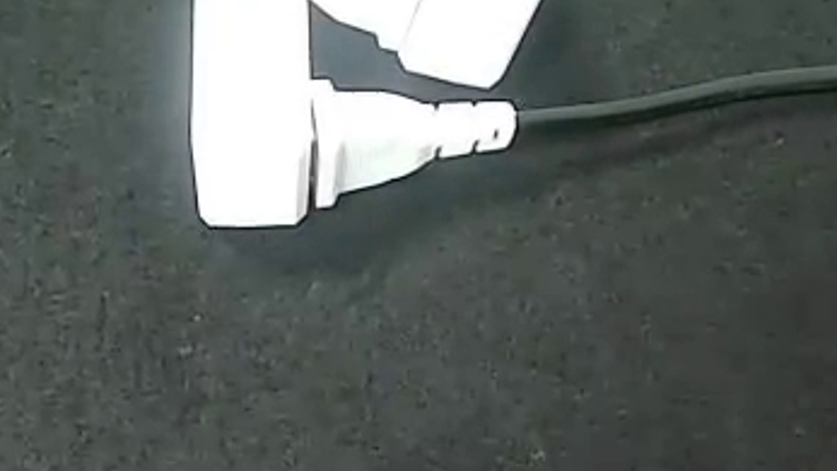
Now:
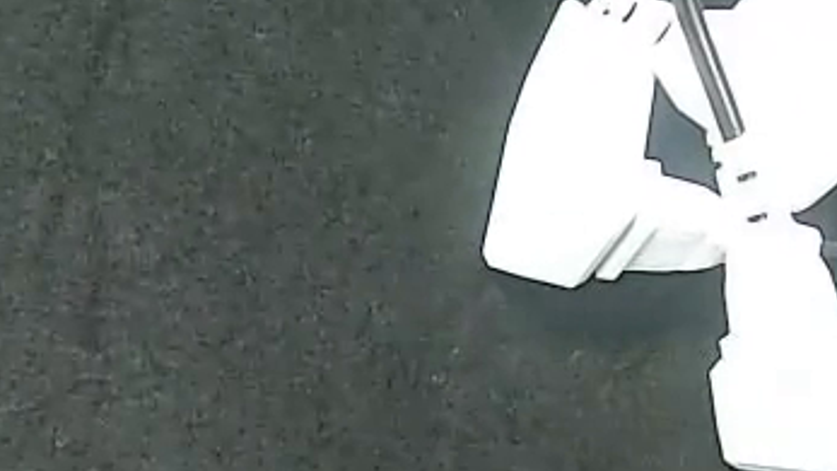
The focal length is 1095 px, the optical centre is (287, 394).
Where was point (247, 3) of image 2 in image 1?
out of view
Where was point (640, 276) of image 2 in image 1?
[360, 194]
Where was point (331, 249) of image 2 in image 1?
[54, 254]
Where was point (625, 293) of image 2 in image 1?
[351, 214]
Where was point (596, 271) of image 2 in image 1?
[313, 202]
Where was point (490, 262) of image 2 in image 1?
[210, 221]
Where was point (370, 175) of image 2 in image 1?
[76, 170]
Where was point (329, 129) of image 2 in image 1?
[26, 137]
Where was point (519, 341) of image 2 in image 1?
[258, 291]
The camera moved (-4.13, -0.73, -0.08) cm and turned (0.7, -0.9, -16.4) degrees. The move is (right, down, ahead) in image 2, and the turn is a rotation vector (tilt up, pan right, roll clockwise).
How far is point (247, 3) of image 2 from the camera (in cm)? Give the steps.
Same point in image 1: out of view, so can't triangulate
Estimated depth ~ 23.4 cm
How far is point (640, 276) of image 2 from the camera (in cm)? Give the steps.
Same point in image 1: (360, 194)
Lens distortion: small
Without the rotation = (360, 194) rotated by (-0.7, 0.9, 16.4) degrees = (429, 238)
Parallax in x = 429 - 640 = -211 px
Pixels from centre = 429 - 287 = 142 px
Depth = (focal length * move right - pixels from centre * move ahead) / parallax = (1095 * (-4.13) - 142 * (-0.08)) / (-211) = (-4522.35 - (-11.36)) / (-211) = -4510.99 / (-211) = 21.4 cm
